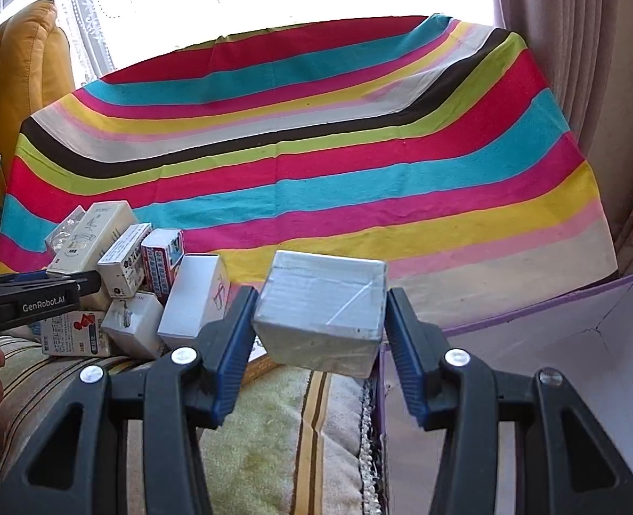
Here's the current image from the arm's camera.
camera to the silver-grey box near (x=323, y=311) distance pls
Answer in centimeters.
11 cm.

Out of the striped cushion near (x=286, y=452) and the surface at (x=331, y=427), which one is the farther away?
The surface at (x=331, y=427), by depth.

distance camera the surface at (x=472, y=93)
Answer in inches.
16 in from the camera.

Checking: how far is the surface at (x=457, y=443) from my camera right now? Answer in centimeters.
5 cm from the camera.

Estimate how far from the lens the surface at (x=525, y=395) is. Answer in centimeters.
Depth: 7 cm.

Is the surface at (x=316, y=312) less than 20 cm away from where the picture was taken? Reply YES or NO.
YES

